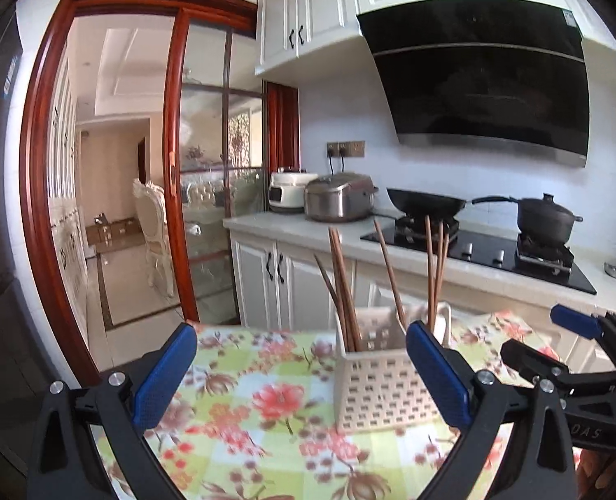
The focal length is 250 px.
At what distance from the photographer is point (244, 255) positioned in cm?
123.3

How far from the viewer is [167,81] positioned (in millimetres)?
961

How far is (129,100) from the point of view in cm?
300.1

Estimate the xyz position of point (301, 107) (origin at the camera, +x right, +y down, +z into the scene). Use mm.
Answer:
(-37, -951, 1505)

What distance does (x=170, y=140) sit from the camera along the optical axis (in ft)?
3.459

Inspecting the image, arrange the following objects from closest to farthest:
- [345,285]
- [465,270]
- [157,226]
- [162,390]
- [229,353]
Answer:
[162,390] → [345,285] → [229,353] → [465,270] → [157,226]

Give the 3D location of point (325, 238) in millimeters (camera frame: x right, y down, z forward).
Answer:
(58, -39, 867)

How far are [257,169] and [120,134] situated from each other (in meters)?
4.748

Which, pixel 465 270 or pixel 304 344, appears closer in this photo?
pixel 304 344

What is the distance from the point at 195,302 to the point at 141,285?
1516 mm

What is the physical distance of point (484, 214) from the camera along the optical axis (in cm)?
93.8

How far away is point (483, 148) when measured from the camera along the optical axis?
83.4 centimetres

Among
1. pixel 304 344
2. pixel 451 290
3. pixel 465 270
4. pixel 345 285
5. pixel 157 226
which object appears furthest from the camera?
pixel 157 226

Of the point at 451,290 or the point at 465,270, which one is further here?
the point at 451,290

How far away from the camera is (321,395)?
33.1cm

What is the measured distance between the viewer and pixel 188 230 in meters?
1.290

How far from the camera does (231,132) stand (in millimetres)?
1370

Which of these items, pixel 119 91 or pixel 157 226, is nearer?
pixel 157 226

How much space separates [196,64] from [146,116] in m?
3.789

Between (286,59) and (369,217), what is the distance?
3.046 ft

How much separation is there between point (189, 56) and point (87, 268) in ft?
11.143

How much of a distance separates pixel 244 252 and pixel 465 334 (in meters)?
1.032

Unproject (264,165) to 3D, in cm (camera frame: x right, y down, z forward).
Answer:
(-28.1, -55.2, 158.3)
